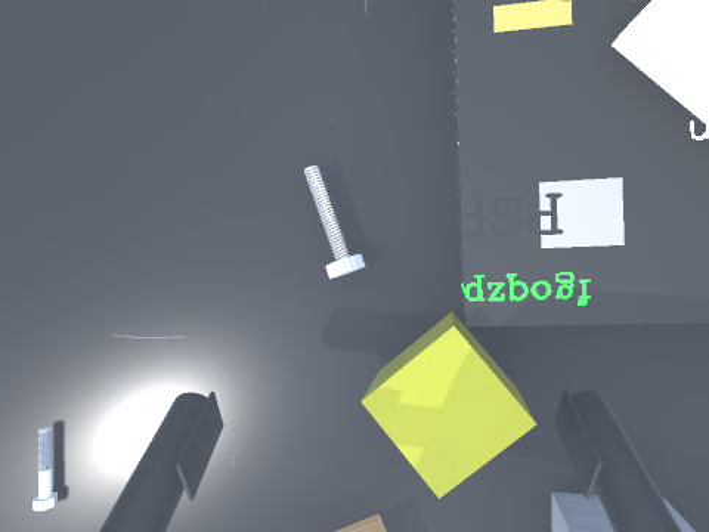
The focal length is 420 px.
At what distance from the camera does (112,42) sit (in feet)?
0.521

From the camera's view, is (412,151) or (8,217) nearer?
(412,151)

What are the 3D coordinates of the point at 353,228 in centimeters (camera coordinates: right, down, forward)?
(0.0, -1.2, 14.0)

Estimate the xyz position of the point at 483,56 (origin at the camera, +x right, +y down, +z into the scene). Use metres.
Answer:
(0.034, -0.055, 0.109)

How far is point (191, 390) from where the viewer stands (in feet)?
0.504

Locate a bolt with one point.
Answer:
[331, 228]

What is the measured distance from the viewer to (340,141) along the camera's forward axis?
14.1 centimetres

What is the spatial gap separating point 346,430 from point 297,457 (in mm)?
20

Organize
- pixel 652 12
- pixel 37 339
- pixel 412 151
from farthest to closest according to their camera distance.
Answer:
pixel 37 339
pixel 412 151
pixel 652 12

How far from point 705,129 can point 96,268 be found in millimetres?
194

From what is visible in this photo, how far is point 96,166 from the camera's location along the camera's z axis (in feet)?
0.527

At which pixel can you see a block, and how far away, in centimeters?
[448,405], 10.4 centimeters

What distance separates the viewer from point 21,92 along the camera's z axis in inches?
6.58

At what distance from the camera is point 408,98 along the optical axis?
136mm

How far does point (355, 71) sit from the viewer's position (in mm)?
140

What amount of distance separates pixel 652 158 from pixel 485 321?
0.192 feet

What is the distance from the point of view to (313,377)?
144mm

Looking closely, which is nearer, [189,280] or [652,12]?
[652,12]

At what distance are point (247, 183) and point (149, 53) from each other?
0.059 metres
